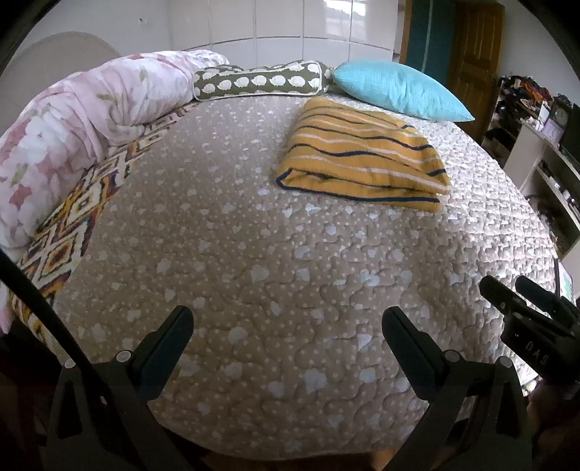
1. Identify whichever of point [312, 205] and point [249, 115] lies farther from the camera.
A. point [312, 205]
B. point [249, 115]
B. point [249, 115]
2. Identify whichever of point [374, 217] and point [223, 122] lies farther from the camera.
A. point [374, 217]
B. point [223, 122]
B. point [223, 122]
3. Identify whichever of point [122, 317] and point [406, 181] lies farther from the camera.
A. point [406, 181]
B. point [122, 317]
A. point [406, 181]
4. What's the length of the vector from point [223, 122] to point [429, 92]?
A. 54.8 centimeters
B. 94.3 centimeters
A. 54.8 centimeters
